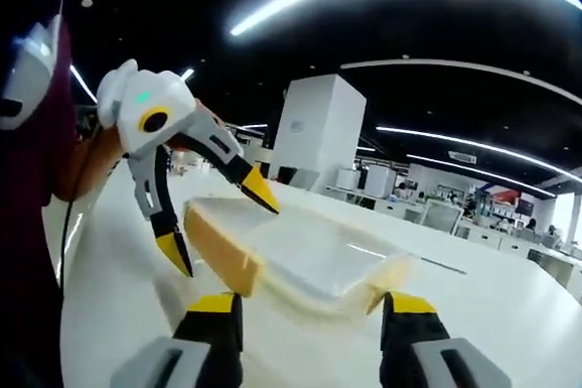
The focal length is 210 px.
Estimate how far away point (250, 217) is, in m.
0.195
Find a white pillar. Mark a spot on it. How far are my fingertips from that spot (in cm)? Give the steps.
Where the fingertips would meet: at (328, 290), depth ≈ 12.8 cm
White pillar: at (323, 111), depth ≈ 314.3 cm
Forward = object depth − fingertip depth = 314.3 − 12.8 = 301.5 cm
Right of the fingertips ≈ 19.7 cm
Down from the fingertips ≈ -150.6 cm
Total distance = √(forward² + right² + down²) = √(301.5² + 19.7² + (-150.6)²) = 337.6 cm
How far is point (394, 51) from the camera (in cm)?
218.0
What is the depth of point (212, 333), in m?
0.064
